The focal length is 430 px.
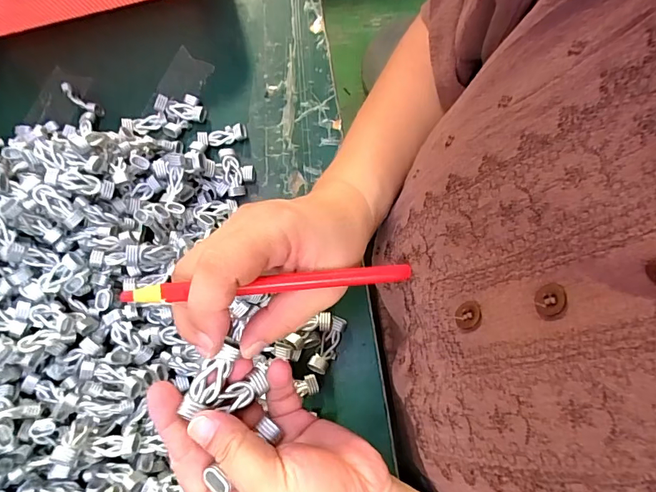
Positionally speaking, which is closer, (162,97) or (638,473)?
(638,473)

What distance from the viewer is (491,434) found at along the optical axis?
0.579ft

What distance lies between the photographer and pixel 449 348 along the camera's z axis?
20.2cm

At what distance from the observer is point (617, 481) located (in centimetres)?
13.8

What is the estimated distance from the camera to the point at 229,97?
414 mm

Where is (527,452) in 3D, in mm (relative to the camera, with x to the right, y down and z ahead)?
(77, 80, 162)

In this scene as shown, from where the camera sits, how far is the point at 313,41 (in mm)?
424

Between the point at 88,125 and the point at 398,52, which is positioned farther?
the point at 88,125

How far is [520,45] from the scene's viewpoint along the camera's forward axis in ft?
0.627

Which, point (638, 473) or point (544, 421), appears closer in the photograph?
point (638, 473)

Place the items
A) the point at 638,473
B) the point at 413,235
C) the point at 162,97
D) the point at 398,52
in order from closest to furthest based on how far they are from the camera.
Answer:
1. the point at 638,473
2. the point at 413,235
3. the point at 398,52
4. the point at 162,97

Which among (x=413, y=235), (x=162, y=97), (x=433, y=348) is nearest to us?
(x=433, y=348)

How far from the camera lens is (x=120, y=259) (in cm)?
34.2

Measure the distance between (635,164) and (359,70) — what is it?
3.861 ft

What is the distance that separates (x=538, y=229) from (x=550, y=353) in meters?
0.051

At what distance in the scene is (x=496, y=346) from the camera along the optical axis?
0.587 ft

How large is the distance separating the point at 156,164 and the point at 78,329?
0.145 meters

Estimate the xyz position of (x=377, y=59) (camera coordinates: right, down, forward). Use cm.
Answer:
(14.3, -53.7, 122.4)

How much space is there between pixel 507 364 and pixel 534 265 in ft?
0.142

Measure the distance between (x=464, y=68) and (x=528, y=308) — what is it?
166mm

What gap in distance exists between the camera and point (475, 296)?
0.645ft

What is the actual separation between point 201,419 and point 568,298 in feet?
0.581

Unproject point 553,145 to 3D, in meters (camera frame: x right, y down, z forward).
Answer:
(0.094, -0.042, 0.175)
